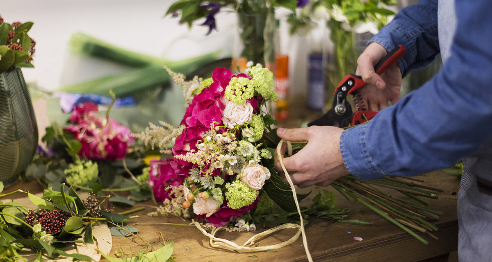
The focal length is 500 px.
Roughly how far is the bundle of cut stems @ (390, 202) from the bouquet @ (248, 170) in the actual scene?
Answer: 26.9 centimeters
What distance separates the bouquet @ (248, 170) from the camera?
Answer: 70.2 centimeters
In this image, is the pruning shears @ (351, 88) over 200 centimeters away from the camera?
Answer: No
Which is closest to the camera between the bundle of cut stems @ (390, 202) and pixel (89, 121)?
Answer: The bundle of cut stems @ (390, 202)
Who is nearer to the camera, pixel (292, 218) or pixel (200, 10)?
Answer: Pixel (292, 218)
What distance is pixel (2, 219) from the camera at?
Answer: 69.4 centimeters
